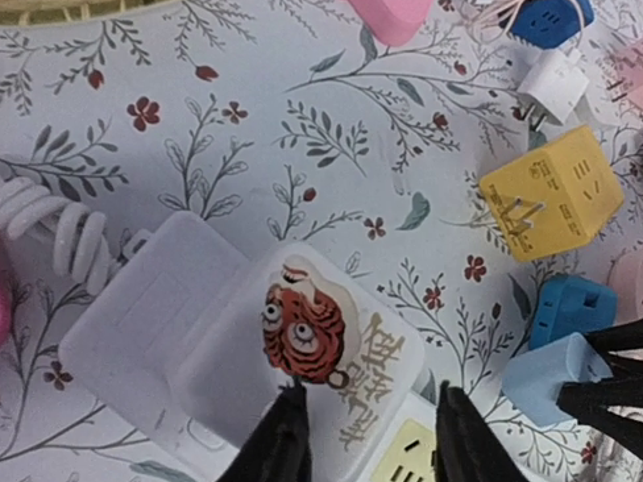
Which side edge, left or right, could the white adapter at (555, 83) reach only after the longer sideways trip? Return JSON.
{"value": "left"}
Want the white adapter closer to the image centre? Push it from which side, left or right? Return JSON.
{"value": "right"}
